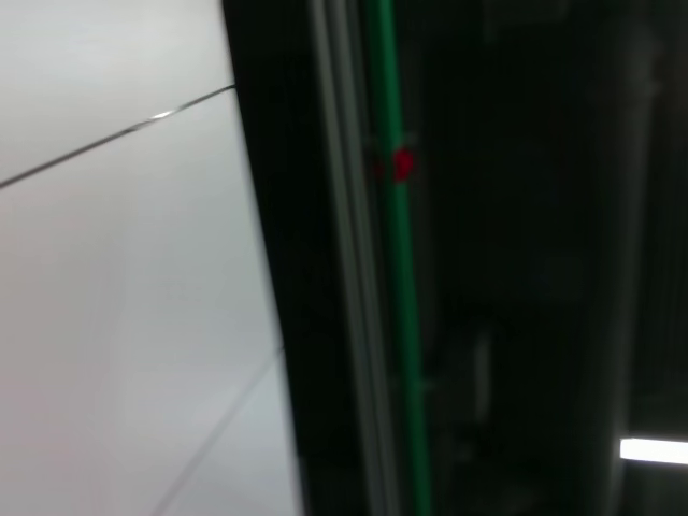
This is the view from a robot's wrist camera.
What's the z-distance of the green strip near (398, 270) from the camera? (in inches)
88.5 in
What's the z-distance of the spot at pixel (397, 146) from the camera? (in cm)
211.2 cm
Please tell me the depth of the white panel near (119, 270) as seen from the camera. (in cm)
64.0 cm
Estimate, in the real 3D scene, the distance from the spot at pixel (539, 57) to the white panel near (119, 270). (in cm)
195.6 cm
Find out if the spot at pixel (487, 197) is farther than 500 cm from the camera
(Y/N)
N
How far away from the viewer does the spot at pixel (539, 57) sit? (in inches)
87.9 in
